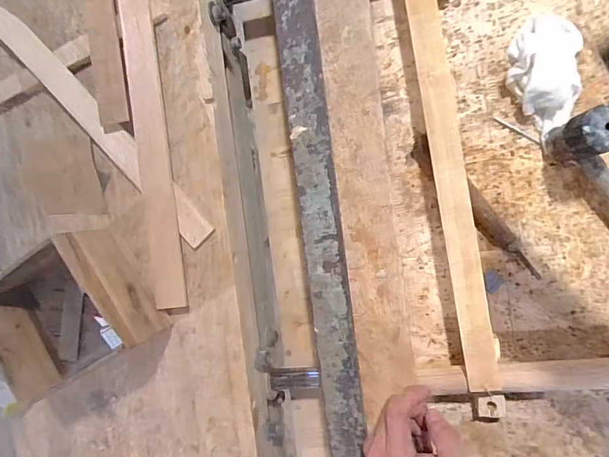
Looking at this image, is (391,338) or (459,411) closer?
(391,338)

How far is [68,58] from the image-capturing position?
46.7 centimetres

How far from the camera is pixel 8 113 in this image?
1.630ft

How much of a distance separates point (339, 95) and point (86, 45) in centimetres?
28.1

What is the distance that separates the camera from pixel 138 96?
45.4 centimetres

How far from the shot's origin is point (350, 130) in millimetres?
443

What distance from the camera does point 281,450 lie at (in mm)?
583

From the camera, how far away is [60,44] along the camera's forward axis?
1.550 feet

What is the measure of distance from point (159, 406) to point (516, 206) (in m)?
0.485

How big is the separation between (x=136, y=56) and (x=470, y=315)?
1.522 ft

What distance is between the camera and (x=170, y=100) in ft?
1.505

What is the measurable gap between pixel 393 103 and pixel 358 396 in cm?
35.5

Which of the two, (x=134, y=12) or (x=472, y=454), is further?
(x=472, y=454)

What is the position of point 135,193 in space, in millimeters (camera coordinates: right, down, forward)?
(-190, -39, 478)

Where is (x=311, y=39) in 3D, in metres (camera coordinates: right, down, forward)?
(0.008, -0.204, 0.451)

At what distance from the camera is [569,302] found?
0.496m

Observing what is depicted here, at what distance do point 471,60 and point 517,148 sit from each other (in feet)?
0.400

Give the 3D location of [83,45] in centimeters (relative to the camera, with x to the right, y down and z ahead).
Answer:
(-24.2, -20.1, 46.4)

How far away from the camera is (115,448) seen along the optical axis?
0.520 meters

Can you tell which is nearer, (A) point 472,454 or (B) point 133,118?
(B) point 133,118

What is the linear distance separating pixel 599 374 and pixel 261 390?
381 millimetres
